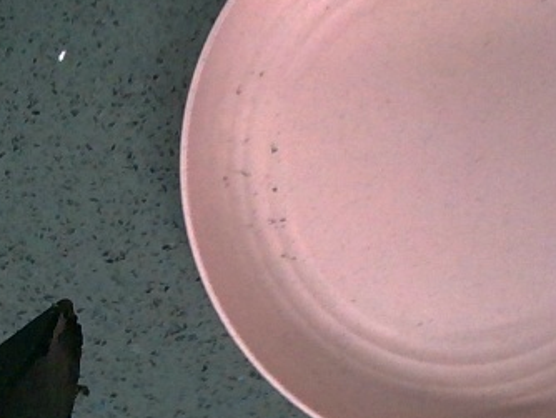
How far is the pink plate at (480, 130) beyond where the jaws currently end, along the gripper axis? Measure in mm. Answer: About 173 millimetres.
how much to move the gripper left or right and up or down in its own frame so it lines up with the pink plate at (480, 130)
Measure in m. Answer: 0.069 metres to the right, 0.049 metres down.
